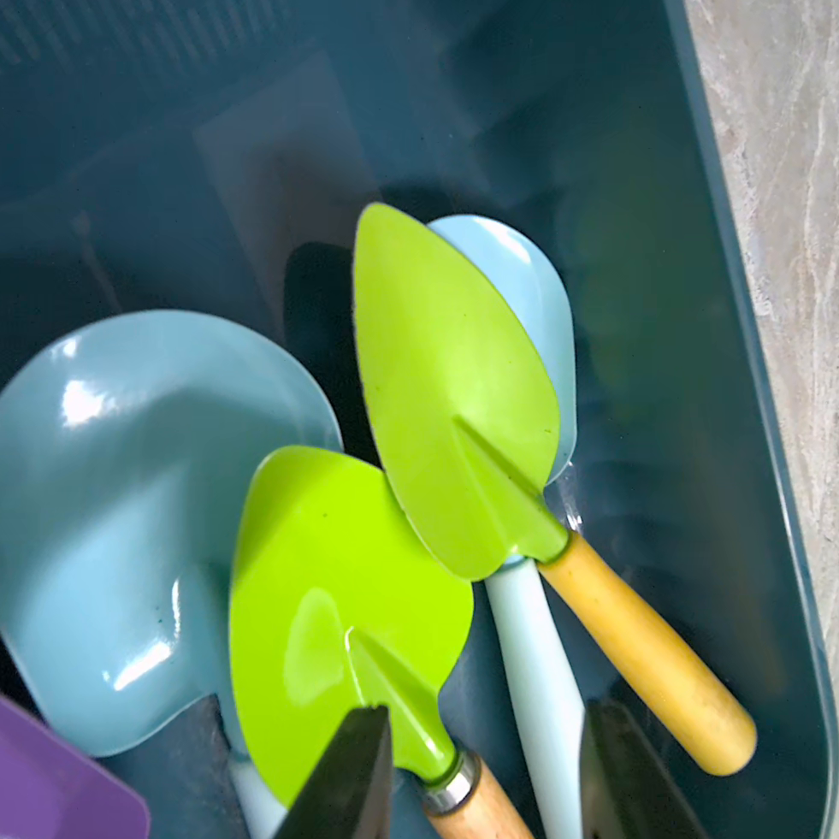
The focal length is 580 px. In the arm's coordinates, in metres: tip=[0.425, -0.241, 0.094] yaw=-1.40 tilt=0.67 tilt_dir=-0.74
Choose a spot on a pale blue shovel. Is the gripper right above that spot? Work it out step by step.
Pale blue shovel: at (130, 430)
Where the gripper would land: (370, 610)
Offset right in the image ≈ -0.047 m
Offset up in the image ≈ 0.044 m
Image right, in the arm's axes = (cos(yaw), sin(yaw)) = (cos(-1.40), sin(-1.40)) = (0.170, -0.985)
Image up, in the arm's axes = (-sin(yaw), cos(yaw)) = (0.985, 0.170)
Move = offset right * image right + offset up * image up = -0.047 * (0.170, -0.985) + 0.044 * (0.985, 0.170) = (0.035, 0.054) m
New position = tip + move = (0.425, -0.241) + (0.035, 0.054) = (0.460, -0.187) m
Length of the move = sqrt(0.035^2 + 0.054^2) = 0.064 m
Lined up (within 0.02 m)? 0.064 >= 0.02, so no
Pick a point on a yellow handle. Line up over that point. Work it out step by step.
Yellow handle: at (672, 680)
Where the gripper would land: (370, 610)
Offset right in the image ≈ 0.099 m
Offset up in the image ≈ -0.042 m
Image right, in the arm's axes = (cos(yaw), sin(yaw)) = (cos(-1.40), sin(-1.40)) = (0.170, -0.985)
Image up, in the arm's axes = (-sin(yaw), cos(yaw)) = (0.985, 0.170)
Move = offset right * image right + offset up * image up = 0.099 * (0.170, -0.985) + (-0.042) * (0.985, 0.170) = (-0.025, -0.105) m
New position = tip + move = (0.425, -0.241) + (-0.025, -0.105) = (0.400, -0.346) m
Length of the move = sqrt((-0.025)^2 + (-0.105)^2) = 0.108 m
Already lined up (within 0.02 m)? 0.108 >= 0.02, so no
